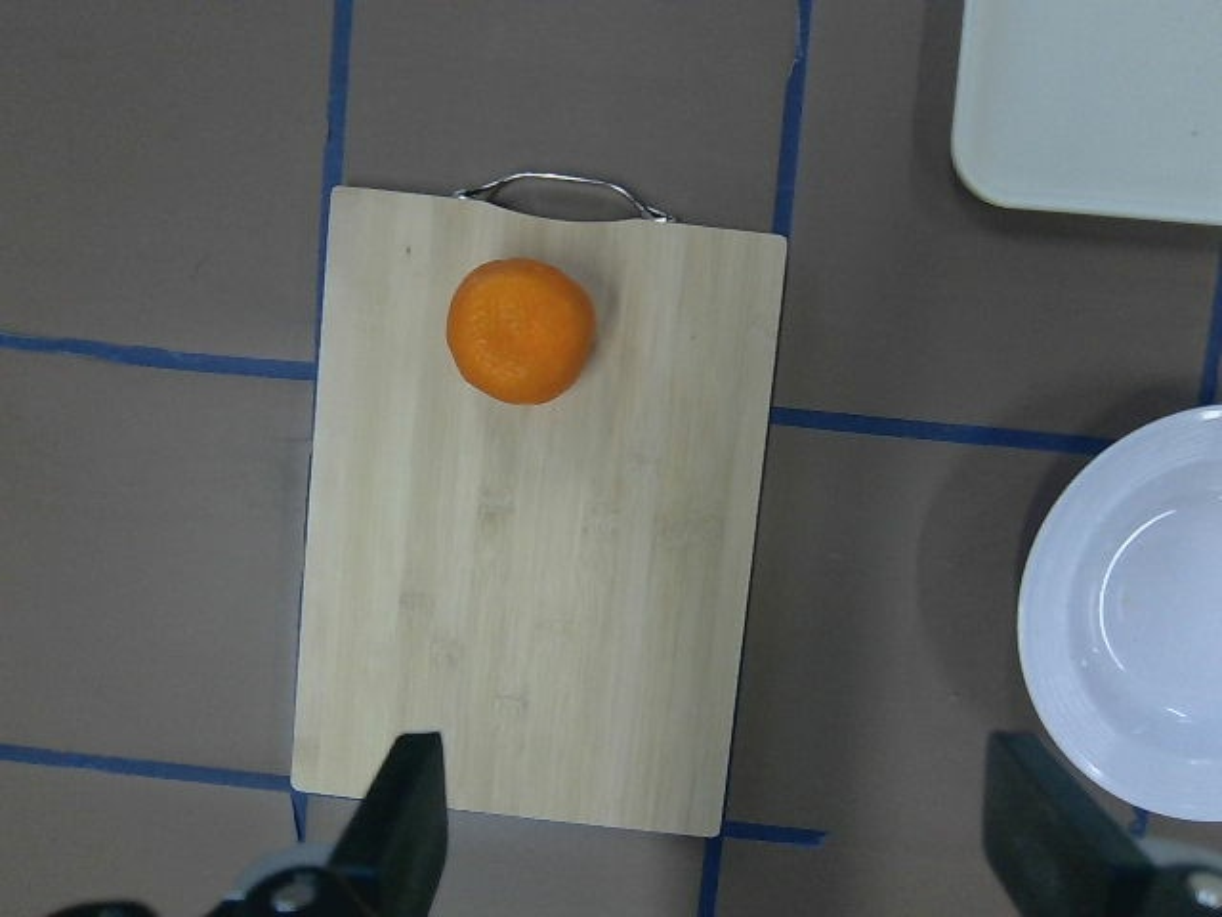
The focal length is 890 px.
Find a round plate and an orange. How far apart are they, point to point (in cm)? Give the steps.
Round plate: pixel (1121, 581), depth ≈ 48.8 cm
Orange: pixel (520, 325), depth ≈ 40.8 cm
Difference in the image plane ≈ 34.8 cm
Depth difference = 48.8 - 40.8 = 8.0 cm
Distance = sqrt(difference in the image plane^2 + depth difference^2) = sqrt(34.8^2 + 8.0^2) = 35.7 cm
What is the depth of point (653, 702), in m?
0.49
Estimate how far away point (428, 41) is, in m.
0.47
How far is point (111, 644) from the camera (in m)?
0.51
